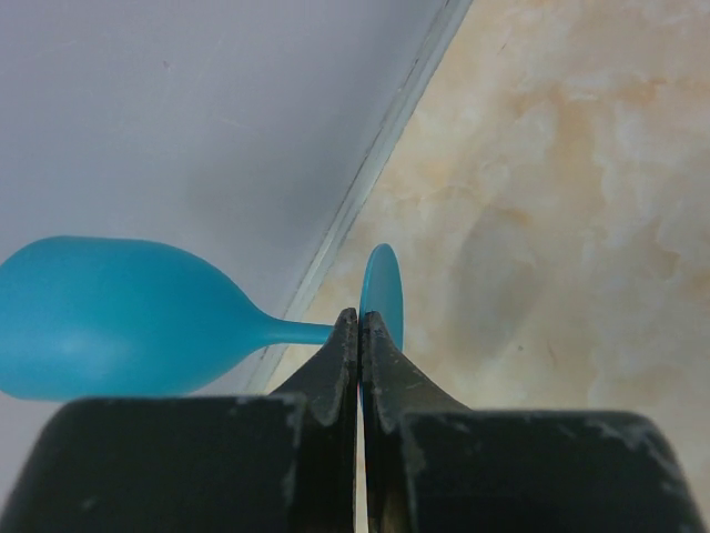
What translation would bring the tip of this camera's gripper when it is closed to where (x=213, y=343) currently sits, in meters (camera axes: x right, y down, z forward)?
(-0.060, 0.011, 0.023)

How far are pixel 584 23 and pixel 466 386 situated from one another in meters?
0.182

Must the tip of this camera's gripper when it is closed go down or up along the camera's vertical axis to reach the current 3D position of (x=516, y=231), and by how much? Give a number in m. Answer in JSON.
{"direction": "up", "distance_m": 0.037}

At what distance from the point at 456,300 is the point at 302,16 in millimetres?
195

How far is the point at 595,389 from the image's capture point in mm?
180

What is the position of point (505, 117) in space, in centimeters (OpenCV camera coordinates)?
(7.4, -7.7, 22.1)

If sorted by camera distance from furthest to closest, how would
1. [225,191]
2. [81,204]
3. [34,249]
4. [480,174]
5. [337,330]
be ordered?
[225,191]
[81,204]
[480,174]
[34,249]
[337,330]

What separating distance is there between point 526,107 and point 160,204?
229mm

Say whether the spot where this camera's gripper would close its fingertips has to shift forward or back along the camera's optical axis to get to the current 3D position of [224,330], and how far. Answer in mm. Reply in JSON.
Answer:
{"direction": "forward", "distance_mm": 25}

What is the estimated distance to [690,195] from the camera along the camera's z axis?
0.539 ft

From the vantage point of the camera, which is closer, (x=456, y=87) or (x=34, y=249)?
(x=34, y=249)

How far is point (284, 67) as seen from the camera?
0.905ft

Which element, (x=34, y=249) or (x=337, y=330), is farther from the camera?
(x=34, y=249)

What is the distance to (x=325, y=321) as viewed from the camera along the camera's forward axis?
0.978ft

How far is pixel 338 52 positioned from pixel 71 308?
0.738 ft

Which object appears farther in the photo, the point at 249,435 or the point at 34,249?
the point at 34,249

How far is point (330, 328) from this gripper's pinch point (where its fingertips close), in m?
0.027

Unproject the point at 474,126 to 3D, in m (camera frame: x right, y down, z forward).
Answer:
(0.061, -0.076, 0.233)

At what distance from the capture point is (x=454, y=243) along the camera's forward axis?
0.235 m

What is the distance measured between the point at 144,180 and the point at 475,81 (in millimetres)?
206

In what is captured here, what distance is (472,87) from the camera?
0.778 feet

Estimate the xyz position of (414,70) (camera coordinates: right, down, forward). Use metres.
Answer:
(0.034, -0.124, 0.273)

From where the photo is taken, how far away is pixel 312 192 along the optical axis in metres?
0.333

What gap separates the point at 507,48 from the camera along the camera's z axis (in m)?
0.224

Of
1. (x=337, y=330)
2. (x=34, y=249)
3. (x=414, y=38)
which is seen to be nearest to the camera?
(x=337, y=330)

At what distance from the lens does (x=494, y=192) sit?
22.1 centimetres

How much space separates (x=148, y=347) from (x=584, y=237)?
0.186 m
